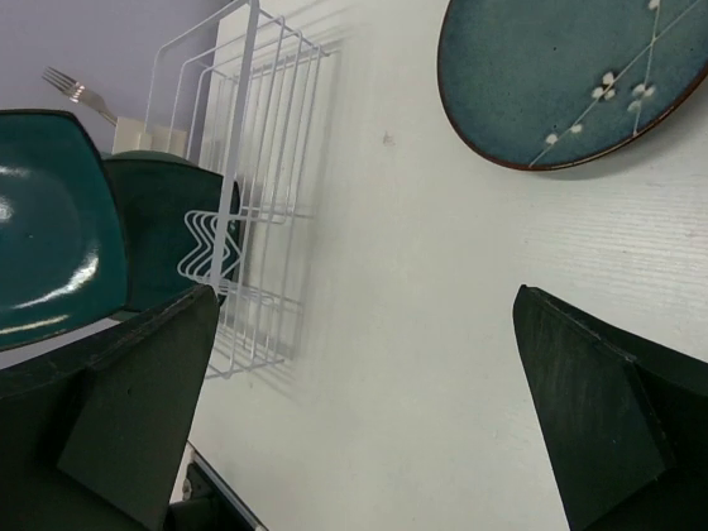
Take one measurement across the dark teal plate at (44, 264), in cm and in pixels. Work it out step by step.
True size ≈ 18.0 cm
Edges: (44, 111), (44, 338)
Apparent size = 338 - 111 = 227 px
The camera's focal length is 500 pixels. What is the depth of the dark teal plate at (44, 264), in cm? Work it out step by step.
Depth = focal length * true size / apparent size = 500 * 18.0 / 227 = 39.6 cm
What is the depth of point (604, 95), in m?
0.31
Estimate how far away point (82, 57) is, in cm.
74.9
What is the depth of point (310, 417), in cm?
51.9
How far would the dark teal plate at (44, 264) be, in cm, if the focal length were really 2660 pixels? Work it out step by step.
Depth = focal length * true size / apparent size = 2660 * 18.0 / 227 = 210.9 cm
